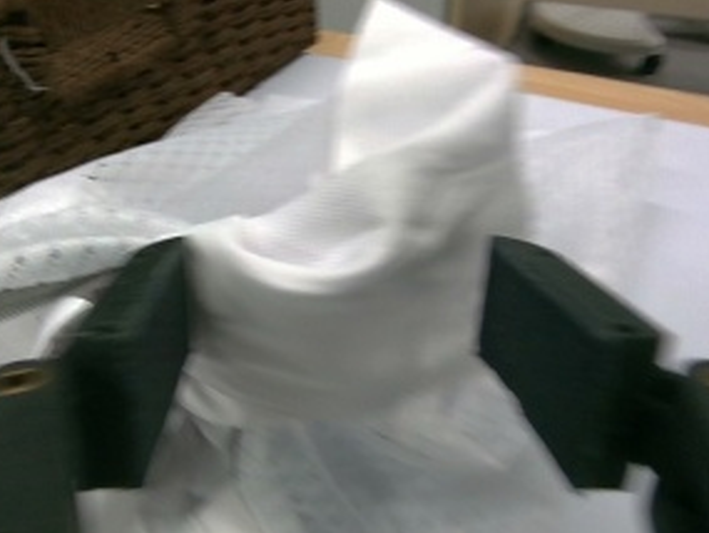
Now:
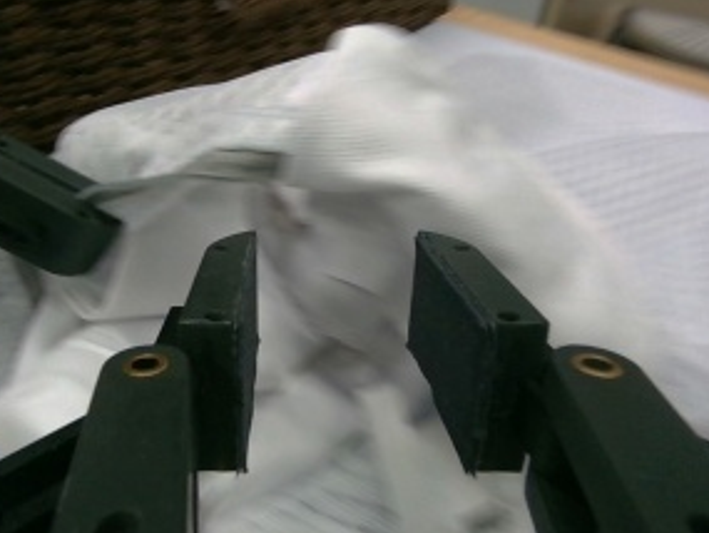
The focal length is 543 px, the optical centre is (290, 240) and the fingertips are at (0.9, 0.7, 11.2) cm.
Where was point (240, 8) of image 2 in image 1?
[59, 86]
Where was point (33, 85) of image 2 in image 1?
out of view
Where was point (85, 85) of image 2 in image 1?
out of view
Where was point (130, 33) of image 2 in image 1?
out of view
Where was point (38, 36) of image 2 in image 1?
out of view
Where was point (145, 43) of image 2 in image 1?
out of view
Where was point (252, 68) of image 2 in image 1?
[95, 141]
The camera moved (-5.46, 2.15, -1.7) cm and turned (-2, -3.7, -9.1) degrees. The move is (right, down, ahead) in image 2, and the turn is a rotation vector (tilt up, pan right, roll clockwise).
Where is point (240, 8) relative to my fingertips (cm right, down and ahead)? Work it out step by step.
In image 1: (59, 86)
Lens distortion: small
Corrected for the turn = (59, 86) rotated by (2, 3.7, 9.1) degrees = (125, 38)
Disparity in x = 125 - 240 = -115 px
Pixels from centre = 125 - 290 = -165 px
Depth = (focal length × move right - pixels from centre × move ahead) / disparity = (543 × (-5.46) - (-165) × (-1.7)) / (-115) = (-2964.78 - 280.5) / (-115) = -3245.28 / (-115) = 28.2 cm
Right of the camera = (x - centre x) × depth / focal length = (240 - 290) × 28.2 / 543 = -2.6 cm
Down from the camera = (y - centre y) × depth / focal length = (8 - 240) × 28.2 / 543 = -12.0 cm
From the fingertips = (right, down, depth) - fingertips = (-2.6, -12.0, 28.2) - (0.9, 0.7, 11.2) = (-3.5, -12.7, 17.0) cm
Between the fingers? no
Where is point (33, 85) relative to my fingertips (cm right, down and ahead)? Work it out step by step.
In image 1: out of view, so can't triangulate
Depth ≈ 22.8 cm
Right of the camera = (x - centre x) × depth / focal length = (33 - 290) × 22.8 / 543 = -10.8 cm
Down from the camera = (y - centre y) × depth / focal length = (85 - 240) × 22.8 / 543 = -6.5 cm
From the fingertips = (right, down, depth) - fingertips = (-10.8, -6.5, 22.8) - (0.9, 0.7, 11.2) = (-11.7, -7.2, 11.6) cm
Between the fingers? no
